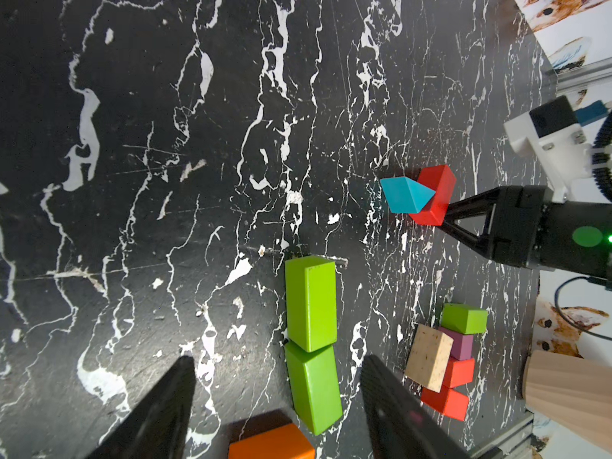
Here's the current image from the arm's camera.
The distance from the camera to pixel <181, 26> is 151 millimeters.
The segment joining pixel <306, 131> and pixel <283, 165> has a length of 37 millimeters.
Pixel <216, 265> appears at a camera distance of 173 millimeters.
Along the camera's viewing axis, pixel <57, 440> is 124 millimeters out.
